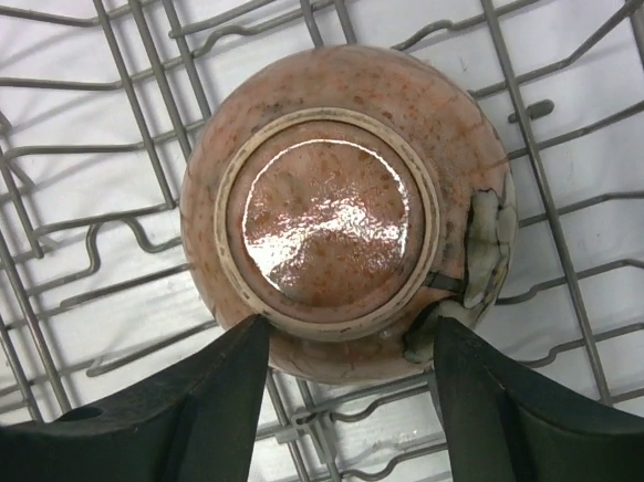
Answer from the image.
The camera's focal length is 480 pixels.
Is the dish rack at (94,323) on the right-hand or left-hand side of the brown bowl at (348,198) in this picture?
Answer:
Left
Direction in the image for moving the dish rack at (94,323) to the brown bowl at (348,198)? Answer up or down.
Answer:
Up
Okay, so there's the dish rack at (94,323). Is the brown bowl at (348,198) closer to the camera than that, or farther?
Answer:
Closer
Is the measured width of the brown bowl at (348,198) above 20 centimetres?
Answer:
No
